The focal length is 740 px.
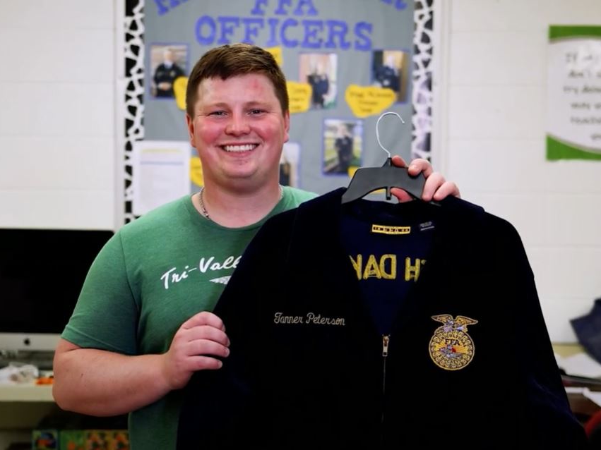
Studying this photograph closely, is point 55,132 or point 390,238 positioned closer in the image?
point 390,238

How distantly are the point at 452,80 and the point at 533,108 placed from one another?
0.33m

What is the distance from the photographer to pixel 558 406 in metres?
1.28

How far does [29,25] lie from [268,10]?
35.7 inches

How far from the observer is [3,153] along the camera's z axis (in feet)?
9.31

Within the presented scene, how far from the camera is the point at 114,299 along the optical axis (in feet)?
4.63

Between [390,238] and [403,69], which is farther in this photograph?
[403,69]

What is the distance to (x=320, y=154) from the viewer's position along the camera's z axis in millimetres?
2862

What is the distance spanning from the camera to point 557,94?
9.35 ft

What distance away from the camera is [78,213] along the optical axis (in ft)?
9.37

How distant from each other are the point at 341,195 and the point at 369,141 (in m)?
1.52

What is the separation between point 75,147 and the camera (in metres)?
2.84

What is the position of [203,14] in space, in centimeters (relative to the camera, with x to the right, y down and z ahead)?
(-37, -80, 283)

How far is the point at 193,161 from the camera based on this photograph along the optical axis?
9.38ft

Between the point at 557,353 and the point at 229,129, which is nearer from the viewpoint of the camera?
the point at 229,129

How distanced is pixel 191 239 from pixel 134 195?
4.91 ft

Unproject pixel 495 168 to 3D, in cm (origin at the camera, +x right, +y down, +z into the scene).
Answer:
(75, -22, 288)

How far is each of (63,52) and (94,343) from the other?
175cm

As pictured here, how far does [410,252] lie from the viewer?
1383mm

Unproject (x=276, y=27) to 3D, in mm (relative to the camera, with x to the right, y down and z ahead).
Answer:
(-92, -752, 2835)

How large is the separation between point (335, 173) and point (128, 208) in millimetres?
811
